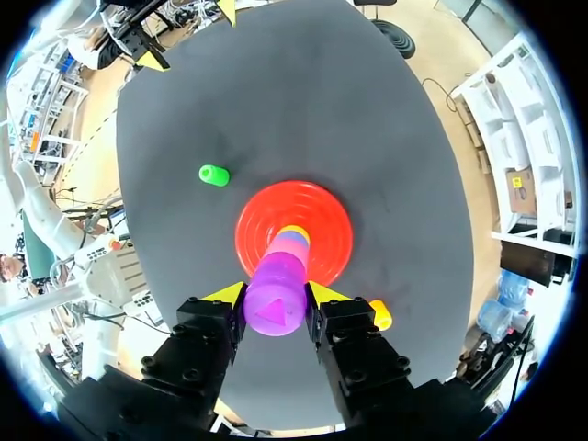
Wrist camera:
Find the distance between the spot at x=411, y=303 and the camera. I'd say 26.1 centimetres.
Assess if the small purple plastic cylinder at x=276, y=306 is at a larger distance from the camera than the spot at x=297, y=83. No
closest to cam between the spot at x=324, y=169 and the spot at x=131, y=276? The spot at x=324, y=169 is closer.
